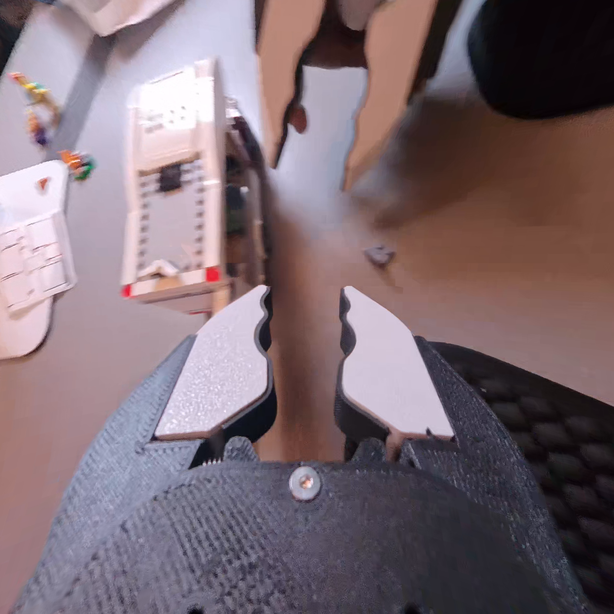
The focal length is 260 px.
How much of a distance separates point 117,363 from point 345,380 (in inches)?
9.76

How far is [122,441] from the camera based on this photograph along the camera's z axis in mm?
60

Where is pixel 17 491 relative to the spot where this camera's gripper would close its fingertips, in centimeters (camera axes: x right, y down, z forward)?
(-26.3, 17.7, 9.0)

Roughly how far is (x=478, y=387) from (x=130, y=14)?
0.52m

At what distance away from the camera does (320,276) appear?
21.1 centimetres

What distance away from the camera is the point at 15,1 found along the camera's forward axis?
1352 millimetres

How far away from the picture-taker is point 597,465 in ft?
0.45

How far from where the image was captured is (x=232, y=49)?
0.919 ft

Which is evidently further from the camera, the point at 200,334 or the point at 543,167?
the point at 543,167

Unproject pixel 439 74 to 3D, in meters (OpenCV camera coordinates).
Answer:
(0.113, -0.198, 0.219)

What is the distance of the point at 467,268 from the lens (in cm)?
18.7

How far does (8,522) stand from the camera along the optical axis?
0.755ft

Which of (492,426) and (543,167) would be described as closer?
(492,426)

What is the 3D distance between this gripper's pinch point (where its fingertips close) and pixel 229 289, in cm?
4.5

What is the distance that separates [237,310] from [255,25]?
0.15 meters

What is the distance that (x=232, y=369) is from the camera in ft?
0.26

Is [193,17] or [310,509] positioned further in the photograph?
[193,17]

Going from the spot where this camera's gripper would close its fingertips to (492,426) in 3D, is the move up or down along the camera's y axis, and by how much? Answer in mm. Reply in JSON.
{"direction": "down", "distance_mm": 39}

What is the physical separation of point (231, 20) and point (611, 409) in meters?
0.48

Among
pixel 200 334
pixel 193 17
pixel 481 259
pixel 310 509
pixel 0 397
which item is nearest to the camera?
pixel 310 509

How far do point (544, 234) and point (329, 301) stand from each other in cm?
15.7

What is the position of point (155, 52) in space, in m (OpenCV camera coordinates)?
(-0.181, -0.303, 0.307)

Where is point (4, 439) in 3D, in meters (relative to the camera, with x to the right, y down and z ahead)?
(-0.291, 0.128, 0.248)

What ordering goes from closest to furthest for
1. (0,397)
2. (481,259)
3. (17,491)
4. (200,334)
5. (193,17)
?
(200,334) → (481,259) → (17,491) → (0,397) → (193,17)

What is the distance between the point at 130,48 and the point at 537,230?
48.4 centimetres

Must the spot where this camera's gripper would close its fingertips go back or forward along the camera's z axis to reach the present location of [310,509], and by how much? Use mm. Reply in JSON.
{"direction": "back", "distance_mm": 98}

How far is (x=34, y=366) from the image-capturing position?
0.26 m
